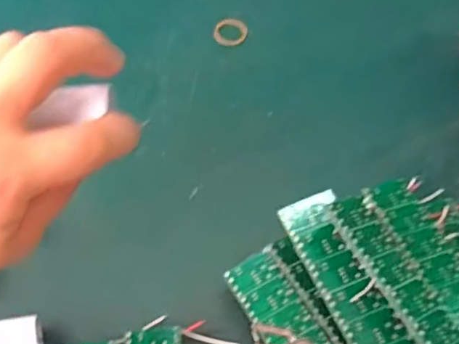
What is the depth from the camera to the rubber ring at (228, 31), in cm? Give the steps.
Edges: (212, 32), (248, 32)
Actual span parallel to the image plane ≈ 3.3 cm
Apparent span = 248 − 212 = 36 px
Focal length ≈ 580 px
Distance = focal length × actual span ÷ apparent span = 580 × 3.3 ÷ 36 = 53.2 cm
